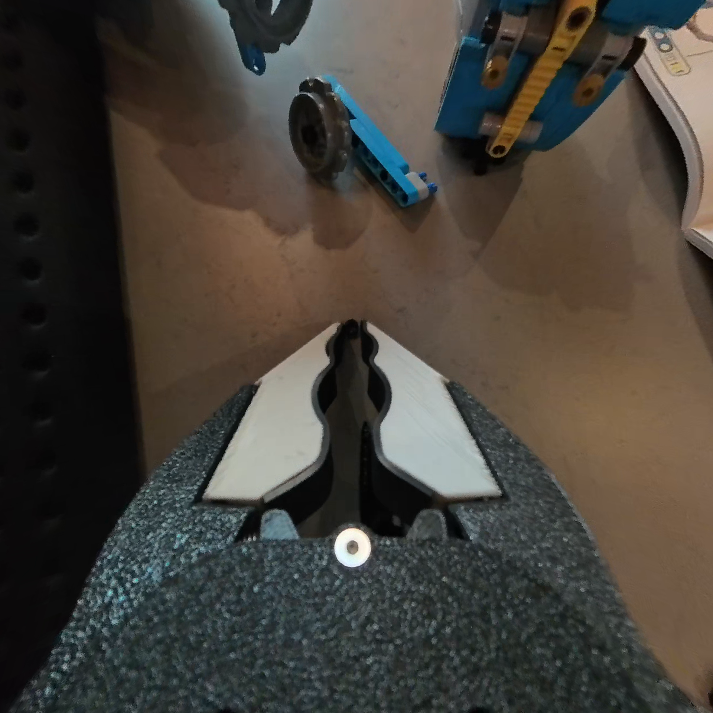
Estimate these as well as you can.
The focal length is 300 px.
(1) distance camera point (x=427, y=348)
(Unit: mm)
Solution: 156 mm
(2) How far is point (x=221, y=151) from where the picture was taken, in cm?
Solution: 16.6 cm
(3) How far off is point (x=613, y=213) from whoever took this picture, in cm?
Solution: 16.1 cm
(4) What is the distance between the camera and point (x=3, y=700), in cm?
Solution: 12.2 cm
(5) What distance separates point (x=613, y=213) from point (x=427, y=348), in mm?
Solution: 125 mm
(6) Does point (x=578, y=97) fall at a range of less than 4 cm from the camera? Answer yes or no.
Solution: No
